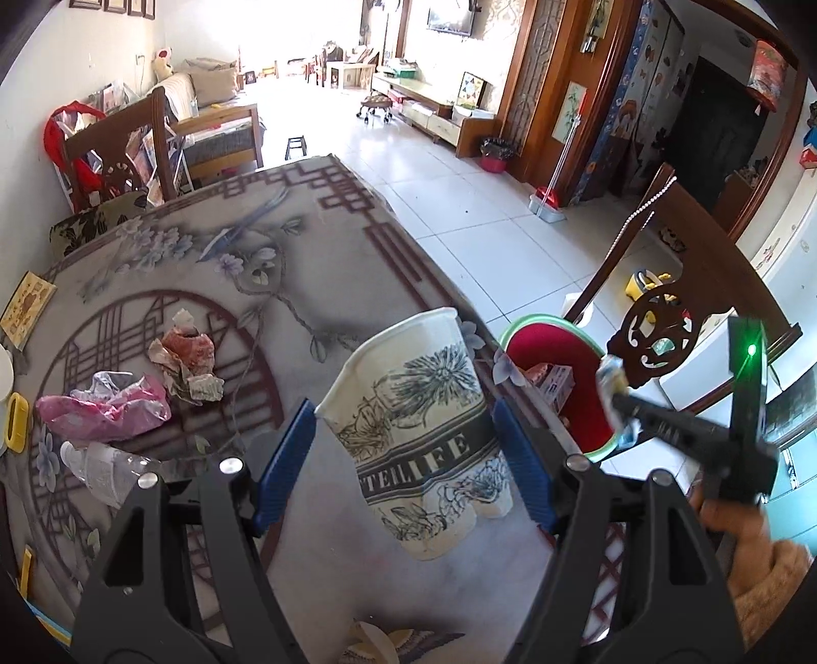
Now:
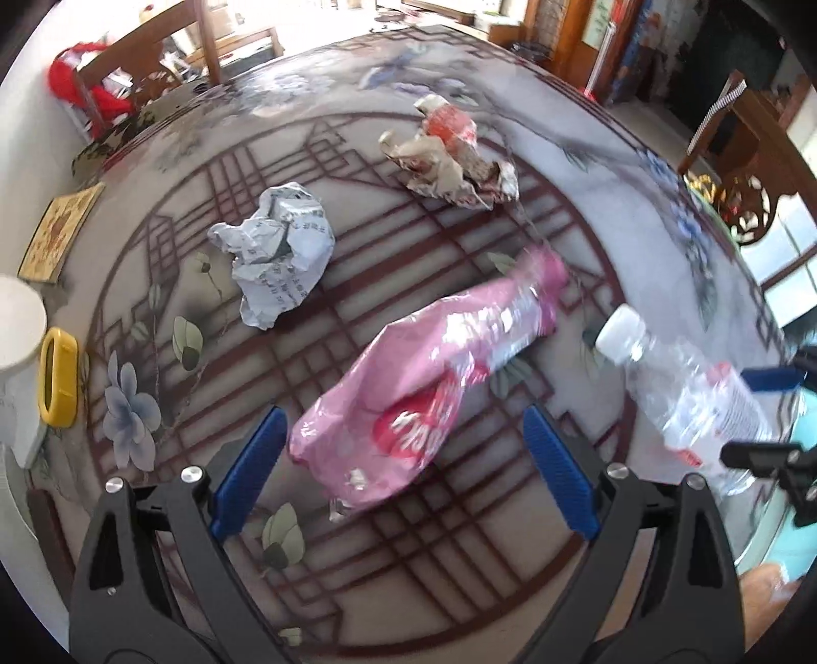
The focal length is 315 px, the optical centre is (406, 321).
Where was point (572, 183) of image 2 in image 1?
[296, 376]
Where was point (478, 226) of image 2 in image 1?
[200, 413]
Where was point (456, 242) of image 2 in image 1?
[182, 422]
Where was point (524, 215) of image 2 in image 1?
[232, 409]
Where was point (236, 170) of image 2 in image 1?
[111, 327]
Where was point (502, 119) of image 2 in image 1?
[275, 302]
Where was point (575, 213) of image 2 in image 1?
[277, 409]
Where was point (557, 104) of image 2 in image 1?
[357, 270]
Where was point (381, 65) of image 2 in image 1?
[232, 225]
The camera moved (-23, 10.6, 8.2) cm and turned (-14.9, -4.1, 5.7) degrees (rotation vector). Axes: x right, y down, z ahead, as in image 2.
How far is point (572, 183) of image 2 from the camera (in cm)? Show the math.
Same point in image 1: (296, 376)
Lens distortion: too large to triangulate
Depth ≈ 22.6 cm
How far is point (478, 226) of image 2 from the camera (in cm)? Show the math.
Same point in image 1: (200, 413)
Lens distortion: too large to triangulate
Depth ≈ 20.4 cm
